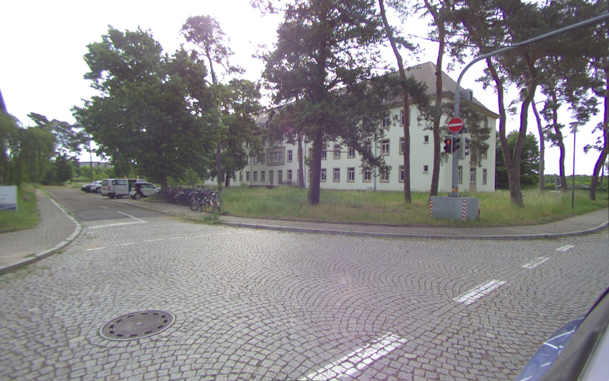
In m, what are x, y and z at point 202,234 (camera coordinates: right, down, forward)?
(-2.92, 1.36, 9.36)

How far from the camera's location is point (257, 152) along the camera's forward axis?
56.8m

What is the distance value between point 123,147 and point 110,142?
1030 mm

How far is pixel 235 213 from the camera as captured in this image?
14723 millimetres

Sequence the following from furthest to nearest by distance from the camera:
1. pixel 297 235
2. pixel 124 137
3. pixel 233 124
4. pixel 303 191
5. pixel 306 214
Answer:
pixel 233 124 > pixel 303 191 > pixel 124 137 > pixel 306 214 > pixel 297 235

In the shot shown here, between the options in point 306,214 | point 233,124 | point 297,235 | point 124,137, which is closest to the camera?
point 297,235

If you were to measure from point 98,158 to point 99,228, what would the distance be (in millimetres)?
43776

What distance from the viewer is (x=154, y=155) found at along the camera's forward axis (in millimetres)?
23493

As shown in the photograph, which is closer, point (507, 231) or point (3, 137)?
point (507, 231)

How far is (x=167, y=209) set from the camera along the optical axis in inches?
707

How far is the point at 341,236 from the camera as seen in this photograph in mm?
9587

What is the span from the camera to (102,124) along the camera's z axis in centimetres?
2213

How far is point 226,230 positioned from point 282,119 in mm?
4298

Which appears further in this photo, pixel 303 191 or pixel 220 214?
pixel 303 191

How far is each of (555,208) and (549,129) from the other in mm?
13501

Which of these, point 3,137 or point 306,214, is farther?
point 3,137

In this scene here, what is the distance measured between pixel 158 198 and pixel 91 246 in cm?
1825

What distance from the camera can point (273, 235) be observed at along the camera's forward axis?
9.46m

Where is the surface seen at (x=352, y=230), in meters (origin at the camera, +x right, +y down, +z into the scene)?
(1.73, 1.38, 10.51)

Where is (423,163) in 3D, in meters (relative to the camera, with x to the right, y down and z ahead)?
(15.01, -2.70, 38.38)

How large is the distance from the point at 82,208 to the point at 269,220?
12697 mm

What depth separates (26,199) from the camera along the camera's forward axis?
743 inches

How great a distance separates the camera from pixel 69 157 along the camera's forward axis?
7936 cm
